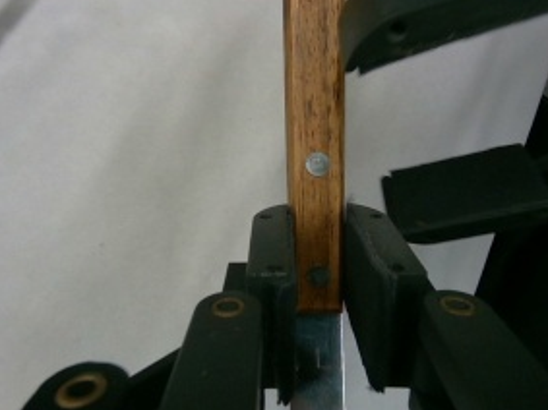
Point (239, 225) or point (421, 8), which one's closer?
point (421, 8)

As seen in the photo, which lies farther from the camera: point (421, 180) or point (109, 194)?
point (109, 194)

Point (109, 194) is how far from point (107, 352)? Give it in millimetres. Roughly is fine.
58

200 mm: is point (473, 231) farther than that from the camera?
no

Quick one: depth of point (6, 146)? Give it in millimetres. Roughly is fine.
158

